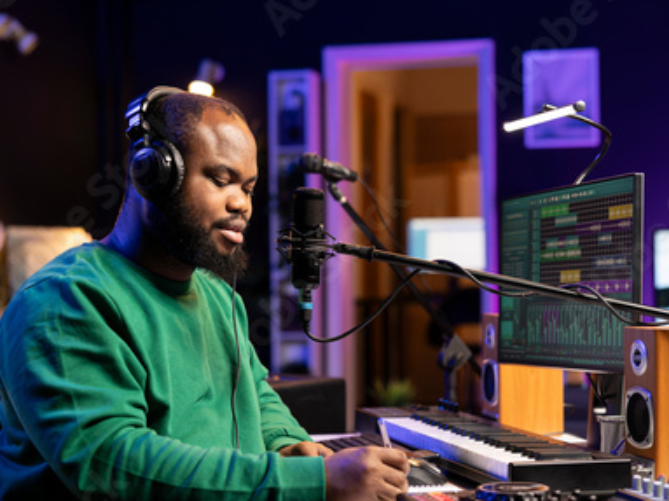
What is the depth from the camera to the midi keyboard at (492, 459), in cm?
138.3
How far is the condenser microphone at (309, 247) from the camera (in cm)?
141.0
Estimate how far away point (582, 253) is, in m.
1.767
